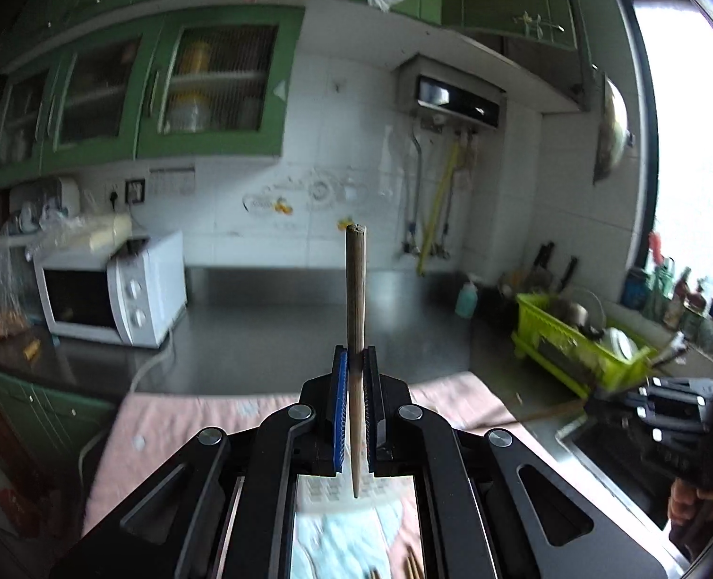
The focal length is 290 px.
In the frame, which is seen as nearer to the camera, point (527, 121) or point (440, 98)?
point (440, 98)

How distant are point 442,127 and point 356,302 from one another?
1.127 metres

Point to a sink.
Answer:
(614, 457)

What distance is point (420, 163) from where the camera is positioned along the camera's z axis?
1.006 metres

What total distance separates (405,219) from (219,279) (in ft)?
2.371

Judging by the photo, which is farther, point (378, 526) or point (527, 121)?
point (527, 121)

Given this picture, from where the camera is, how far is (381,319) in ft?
3.256

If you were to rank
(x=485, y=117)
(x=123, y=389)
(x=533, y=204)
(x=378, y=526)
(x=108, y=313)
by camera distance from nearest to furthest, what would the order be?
(x=378, y=526), (x=123, y=389), (x=108, y=313), (x=485, y=117), (x=533, y=204)

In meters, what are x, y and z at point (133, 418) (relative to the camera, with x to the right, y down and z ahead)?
(-0.413, 0.244, 0.384)

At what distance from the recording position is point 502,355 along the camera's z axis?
813 mm

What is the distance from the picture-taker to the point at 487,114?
813mm

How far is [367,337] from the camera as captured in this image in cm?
85.6

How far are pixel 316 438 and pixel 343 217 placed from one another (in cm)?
99.3

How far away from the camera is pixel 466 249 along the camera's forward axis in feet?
3.856

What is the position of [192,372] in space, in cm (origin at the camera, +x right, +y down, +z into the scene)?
(-37.2, 19.2, 56.9)

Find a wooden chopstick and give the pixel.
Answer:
[356, 283]

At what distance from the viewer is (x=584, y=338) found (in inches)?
22.08

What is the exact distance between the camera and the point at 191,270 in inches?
35.74

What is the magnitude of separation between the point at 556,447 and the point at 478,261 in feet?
2.665
